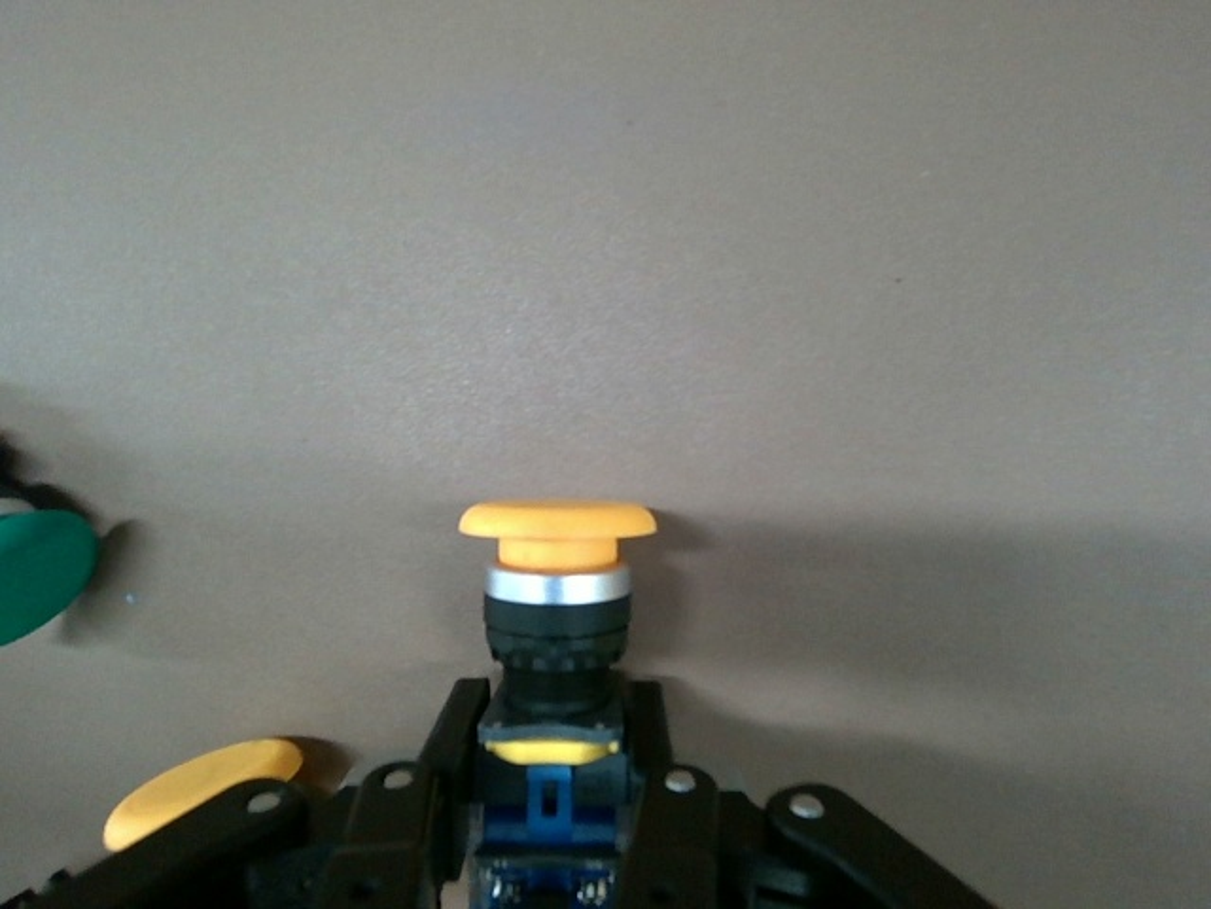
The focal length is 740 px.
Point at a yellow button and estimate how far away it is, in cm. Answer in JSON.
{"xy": [195, 781], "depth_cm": 15.9}
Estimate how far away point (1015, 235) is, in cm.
15.2
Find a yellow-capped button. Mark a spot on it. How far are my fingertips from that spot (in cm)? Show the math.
Where the fingertips would meet: pixel (562, 724), depth ≈ 16.4 cm
Yellow-capped button: pixel (549, 534), depth ≈ 13.5 cm
Forward = object depth - fingertip depth = 13.5 - 16.4 = -2.9 cm
Right of the fingertips ≈ 0.0 cm
Down from the fingertips ≈ -4.6 cm
Distance = √(forward² + right² + down²) = √((-2.9)² + 0.0² + (-4.6)²) = 5.4 cm
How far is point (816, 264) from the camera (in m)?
0.158
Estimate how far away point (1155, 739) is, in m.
0.148
